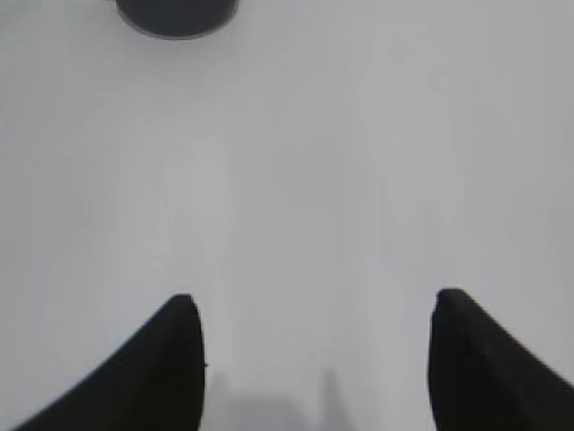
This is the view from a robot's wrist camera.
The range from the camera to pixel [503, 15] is 45.5 centimeters.
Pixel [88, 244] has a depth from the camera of 33.4 centimeters.
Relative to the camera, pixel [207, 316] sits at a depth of 31.1 centimeters.
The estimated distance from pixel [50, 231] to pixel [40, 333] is 5.9 centimeters.
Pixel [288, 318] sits 31.1 centimeters from the camera.
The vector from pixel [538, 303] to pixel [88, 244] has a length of 23.9 centimeters.
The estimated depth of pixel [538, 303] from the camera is 31.7 centimeters.
